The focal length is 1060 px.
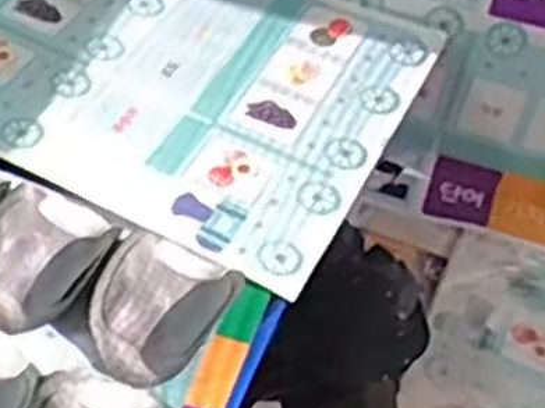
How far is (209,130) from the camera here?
1.023 metres

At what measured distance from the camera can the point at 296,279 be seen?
0.914 metres

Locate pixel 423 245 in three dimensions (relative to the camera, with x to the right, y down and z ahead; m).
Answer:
(0.168, 0.049, 1.225)

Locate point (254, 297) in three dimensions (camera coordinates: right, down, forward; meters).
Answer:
(-0.016, 0.078, 0.887)

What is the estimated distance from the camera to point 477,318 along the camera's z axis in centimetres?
113.3

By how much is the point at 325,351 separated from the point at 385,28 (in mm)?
375

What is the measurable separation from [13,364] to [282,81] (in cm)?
41.9

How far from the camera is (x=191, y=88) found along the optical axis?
1.050m

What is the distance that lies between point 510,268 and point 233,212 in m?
0.402

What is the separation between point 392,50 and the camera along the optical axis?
3.758ft

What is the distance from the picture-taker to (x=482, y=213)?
126.2cm

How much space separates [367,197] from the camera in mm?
1242

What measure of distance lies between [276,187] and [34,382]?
0.315 metres

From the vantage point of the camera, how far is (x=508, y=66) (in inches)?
46.92

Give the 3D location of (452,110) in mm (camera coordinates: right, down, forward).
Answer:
(196, -101, 1223)

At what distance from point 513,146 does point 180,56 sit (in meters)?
0.406

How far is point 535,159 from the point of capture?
1244 mm
